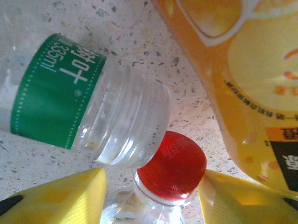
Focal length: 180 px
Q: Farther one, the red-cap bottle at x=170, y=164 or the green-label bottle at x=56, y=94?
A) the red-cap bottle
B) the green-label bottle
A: A
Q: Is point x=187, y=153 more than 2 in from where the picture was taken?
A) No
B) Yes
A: B
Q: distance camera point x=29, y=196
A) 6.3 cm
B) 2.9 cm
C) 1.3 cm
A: A
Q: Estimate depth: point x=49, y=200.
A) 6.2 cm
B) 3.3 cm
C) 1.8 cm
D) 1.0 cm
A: A
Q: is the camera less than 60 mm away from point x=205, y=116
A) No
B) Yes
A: A
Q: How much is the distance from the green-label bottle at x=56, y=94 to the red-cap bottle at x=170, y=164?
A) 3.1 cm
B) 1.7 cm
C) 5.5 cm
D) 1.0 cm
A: C
